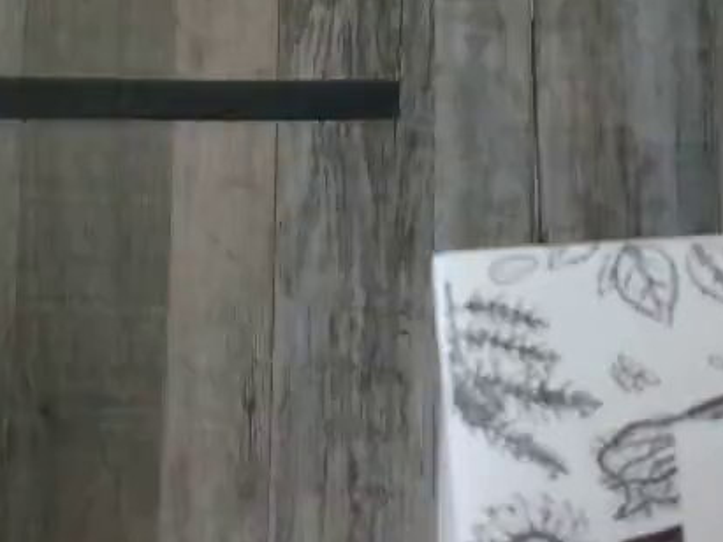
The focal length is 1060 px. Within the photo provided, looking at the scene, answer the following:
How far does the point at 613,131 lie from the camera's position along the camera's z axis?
1.613 feet

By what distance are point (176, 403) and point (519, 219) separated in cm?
17.5

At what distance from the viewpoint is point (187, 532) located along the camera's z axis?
46.5cm

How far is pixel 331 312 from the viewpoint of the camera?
0.479 meters

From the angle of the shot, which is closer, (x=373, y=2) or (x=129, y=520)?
(x=129, y=520)

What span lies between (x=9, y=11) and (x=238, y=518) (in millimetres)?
248

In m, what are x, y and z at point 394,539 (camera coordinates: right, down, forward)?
(0.015, 0.118, 0.466)

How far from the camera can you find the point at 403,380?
47.5cm

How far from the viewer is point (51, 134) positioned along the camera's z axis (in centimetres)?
48.7

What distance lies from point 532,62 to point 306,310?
6.15 inches

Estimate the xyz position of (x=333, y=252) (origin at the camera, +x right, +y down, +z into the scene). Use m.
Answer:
(-0.013, -0.008, 0.482)

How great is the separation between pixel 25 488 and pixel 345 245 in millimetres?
173

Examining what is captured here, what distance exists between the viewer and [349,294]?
480mm

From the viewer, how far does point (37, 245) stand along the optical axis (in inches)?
18.91

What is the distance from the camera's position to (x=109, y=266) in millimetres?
480

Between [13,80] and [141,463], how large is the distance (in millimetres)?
180

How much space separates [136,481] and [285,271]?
0.111 m

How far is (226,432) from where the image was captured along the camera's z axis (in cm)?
47.1

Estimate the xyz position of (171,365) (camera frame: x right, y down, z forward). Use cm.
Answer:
(-8.4, 4.2, 47.5)
